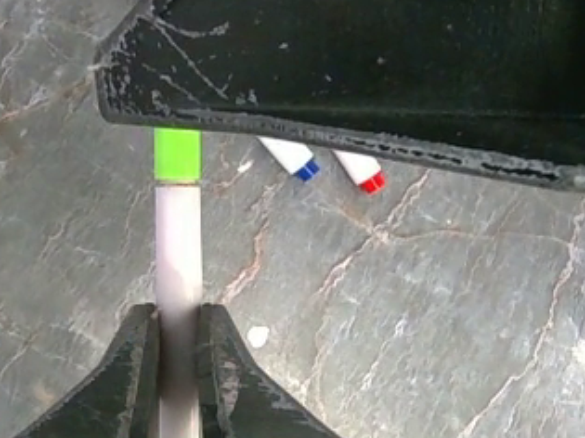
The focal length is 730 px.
nearest to cam (the point at <140, 364>|the point at <225, 316>) = point at <140, 364>
the point at <572, 99> z-depth (millimetres) = 98
deeper of the point at <184, 54> and the point at <392, 238> = point at <392, 238>
